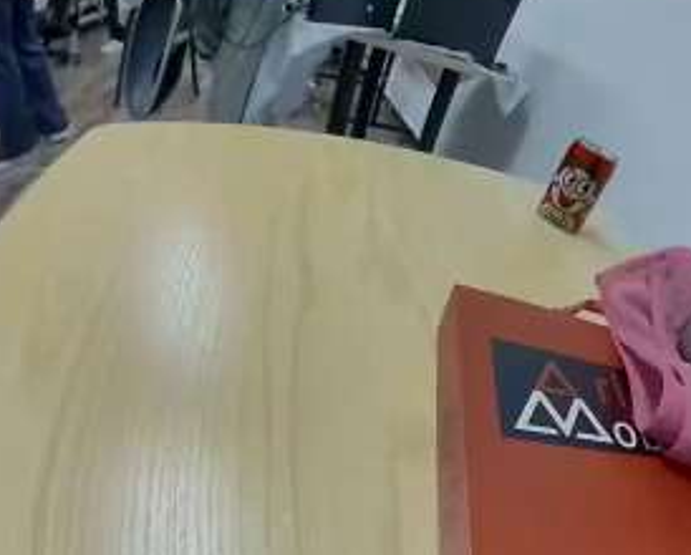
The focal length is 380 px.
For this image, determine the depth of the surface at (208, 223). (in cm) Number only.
26.5
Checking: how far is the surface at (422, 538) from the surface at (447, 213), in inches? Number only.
10.6
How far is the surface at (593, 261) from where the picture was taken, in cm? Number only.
32.6
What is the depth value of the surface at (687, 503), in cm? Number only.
9.2
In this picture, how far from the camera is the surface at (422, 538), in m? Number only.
0.116
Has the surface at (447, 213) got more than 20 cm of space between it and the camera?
Yes
